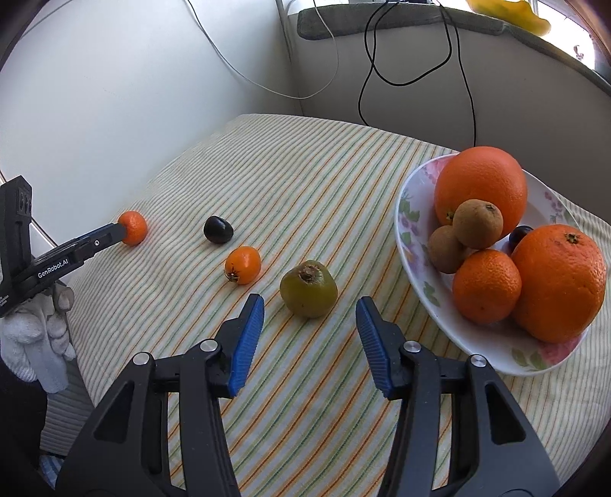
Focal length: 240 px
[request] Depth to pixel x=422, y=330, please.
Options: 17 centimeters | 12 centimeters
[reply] 12 centimeters
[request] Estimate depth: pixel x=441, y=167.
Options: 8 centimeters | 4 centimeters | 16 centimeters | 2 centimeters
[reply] 16 centimeters
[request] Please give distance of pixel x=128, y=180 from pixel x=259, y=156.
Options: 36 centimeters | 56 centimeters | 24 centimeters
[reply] 24 centimeters
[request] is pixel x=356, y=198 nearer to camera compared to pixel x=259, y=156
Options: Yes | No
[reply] Yes
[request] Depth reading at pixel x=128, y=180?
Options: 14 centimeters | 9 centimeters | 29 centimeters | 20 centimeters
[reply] 29 centimeters
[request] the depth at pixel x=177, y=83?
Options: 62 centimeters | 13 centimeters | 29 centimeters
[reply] 29 centimeters
